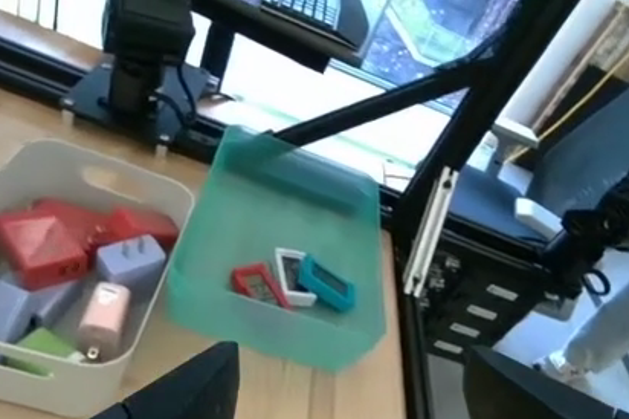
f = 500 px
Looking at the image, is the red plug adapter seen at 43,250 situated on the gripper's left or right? left
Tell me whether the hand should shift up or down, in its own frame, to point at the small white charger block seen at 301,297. down
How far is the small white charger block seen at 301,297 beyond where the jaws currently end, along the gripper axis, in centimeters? 35.3
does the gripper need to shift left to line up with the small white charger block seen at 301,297 yes
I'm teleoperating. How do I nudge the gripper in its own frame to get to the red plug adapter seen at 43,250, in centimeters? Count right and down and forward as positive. -20.0, 4.7, 24.4
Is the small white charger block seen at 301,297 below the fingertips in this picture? no
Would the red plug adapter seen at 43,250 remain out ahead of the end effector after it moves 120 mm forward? yes
